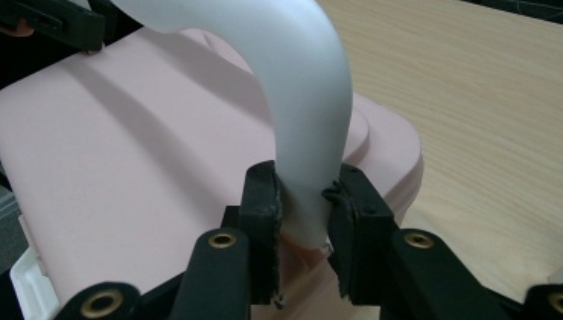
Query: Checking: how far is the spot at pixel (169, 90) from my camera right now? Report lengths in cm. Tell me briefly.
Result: The spot at pixel (169, 90) sits about 19.1 centimetres away.
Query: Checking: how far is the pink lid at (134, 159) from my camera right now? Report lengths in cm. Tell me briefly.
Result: The pink lid at (134, 159) sits about 15.8 centimetres away.
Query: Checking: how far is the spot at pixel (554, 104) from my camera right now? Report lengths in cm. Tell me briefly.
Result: The spot at pixel (554, 104) sits about 34.8 centimetres away.
